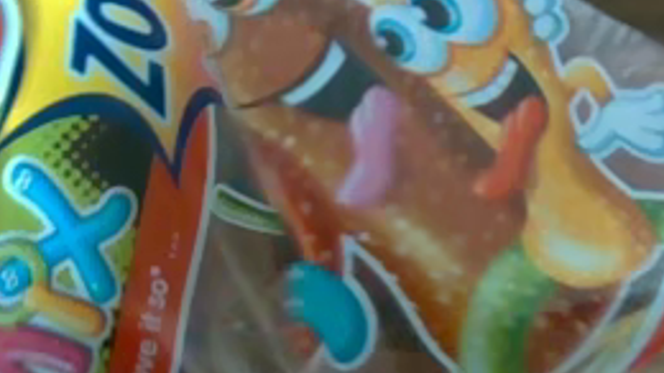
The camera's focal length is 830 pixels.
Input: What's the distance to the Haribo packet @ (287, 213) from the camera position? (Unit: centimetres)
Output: The depth is 7.9 centimetres.
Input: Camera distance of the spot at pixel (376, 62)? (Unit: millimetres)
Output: Somewhere near 79 millimetres.
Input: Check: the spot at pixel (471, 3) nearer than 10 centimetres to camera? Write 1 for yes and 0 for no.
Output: 1
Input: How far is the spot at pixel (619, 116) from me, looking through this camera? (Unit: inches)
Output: Approximately 3.0 inches.
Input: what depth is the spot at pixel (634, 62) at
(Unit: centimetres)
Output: 7.8 centimetres or so.
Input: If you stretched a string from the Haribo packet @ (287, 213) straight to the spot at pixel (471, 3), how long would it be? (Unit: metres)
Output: Around 0.027 metres.
